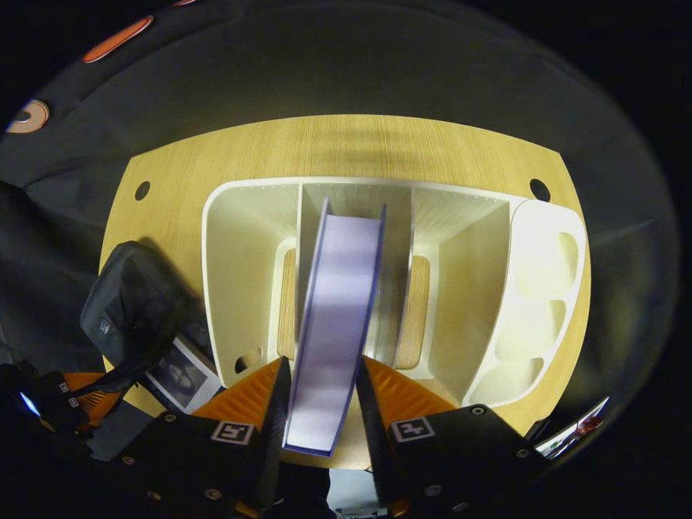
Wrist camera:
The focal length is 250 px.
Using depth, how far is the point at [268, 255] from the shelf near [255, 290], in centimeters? roughly 6.1 centimeters
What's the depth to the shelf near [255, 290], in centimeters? roughly 28.6 centimeters
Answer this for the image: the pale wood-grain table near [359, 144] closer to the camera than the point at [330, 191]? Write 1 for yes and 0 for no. 0
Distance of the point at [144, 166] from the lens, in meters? roughly 0.415 meters
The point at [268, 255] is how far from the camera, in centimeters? roughly 31.8 centimeters
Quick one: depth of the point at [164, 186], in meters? roughly 0.398 meters
